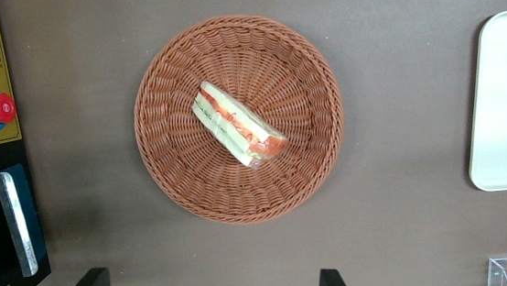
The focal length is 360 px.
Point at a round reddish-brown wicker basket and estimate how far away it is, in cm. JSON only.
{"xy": [253, 57], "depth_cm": 51.2}
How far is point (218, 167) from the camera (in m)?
0.556
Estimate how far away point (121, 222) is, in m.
0.597
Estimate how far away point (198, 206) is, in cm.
53.0
